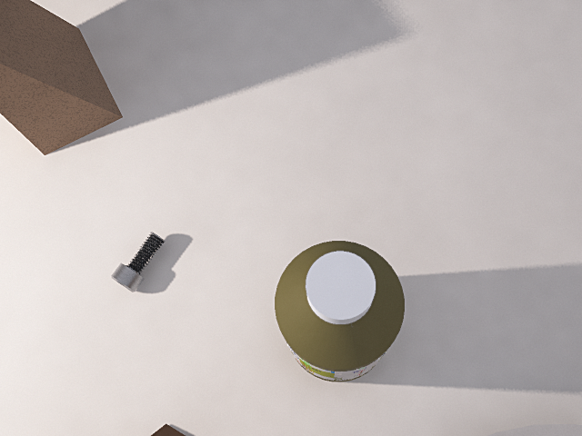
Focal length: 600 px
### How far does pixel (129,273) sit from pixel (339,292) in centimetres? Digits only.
17.6

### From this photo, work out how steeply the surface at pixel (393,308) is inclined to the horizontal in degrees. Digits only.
54

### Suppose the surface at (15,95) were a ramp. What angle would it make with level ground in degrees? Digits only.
90

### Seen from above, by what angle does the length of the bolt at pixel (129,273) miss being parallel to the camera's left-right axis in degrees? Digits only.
57

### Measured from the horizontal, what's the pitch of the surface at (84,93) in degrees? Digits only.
68

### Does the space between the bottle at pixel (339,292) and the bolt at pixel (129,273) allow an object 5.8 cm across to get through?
yes

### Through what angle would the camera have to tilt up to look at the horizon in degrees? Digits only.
71

